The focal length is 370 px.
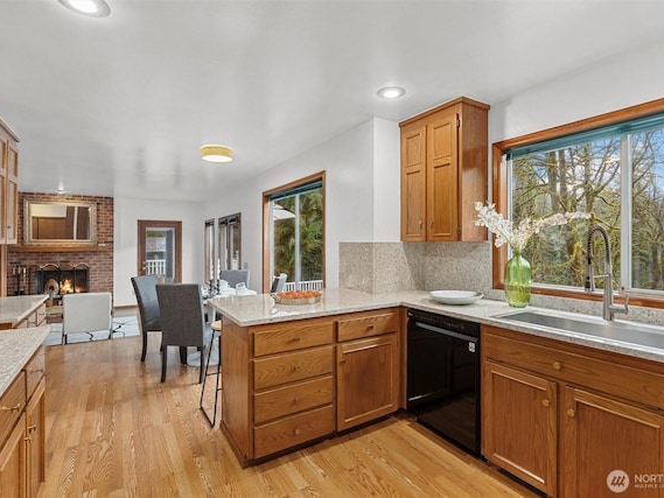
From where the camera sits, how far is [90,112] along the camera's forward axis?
302 cm

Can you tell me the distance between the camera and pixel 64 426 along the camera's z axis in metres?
2.78

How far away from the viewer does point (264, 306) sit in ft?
8.60

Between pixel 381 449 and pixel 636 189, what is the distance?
7.41ft

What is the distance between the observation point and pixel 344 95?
8.76 feet

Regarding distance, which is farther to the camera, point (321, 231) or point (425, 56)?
point (321, 231)

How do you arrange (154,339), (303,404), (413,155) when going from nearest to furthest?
(303,404) → (413,155) → (154,339)

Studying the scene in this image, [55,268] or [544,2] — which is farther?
[55,268]

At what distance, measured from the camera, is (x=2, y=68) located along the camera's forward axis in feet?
7.46

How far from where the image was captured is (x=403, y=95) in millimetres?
2664

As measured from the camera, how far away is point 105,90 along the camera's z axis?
2.59 metres

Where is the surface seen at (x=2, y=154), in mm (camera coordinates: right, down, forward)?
(-2771, -797, 3207)

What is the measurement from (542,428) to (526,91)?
2182mm

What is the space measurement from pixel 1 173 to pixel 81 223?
5428 mm

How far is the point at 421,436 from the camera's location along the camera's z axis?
2.54 m

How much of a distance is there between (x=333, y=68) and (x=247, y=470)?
246 cm

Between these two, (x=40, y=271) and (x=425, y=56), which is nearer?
(x=425, y=56)

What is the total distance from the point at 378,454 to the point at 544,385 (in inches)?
43.4

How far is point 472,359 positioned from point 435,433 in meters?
0.70

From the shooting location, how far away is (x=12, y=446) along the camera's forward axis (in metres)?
1.33

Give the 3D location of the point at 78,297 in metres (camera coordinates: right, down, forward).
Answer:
(-3.48, 0.67, 5.22)

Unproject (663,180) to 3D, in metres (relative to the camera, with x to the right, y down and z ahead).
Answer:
(1.91, -0.40, 2.09)

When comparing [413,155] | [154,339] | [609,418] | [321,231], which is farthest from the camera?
[154,339]
